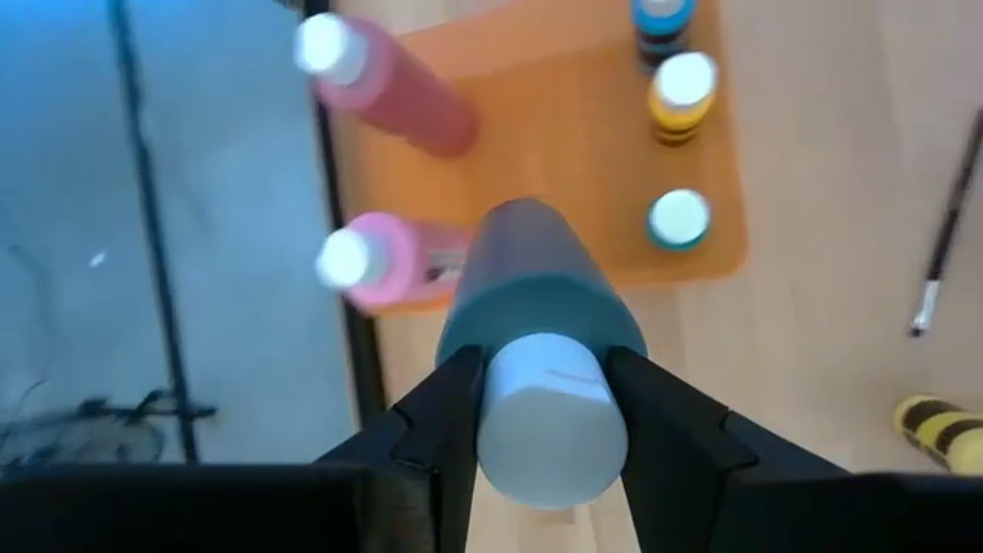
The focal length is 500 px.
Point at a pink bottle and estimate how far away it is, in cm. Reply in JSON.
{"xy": [377, 83], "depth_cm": 25.8}
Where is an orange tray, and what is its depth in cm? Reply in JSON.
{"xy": [538, 59], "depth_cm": 37.0}
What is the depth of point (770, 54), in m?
0.33
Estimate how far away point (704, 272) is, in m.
0.34
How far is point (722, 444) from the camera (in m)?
0.06
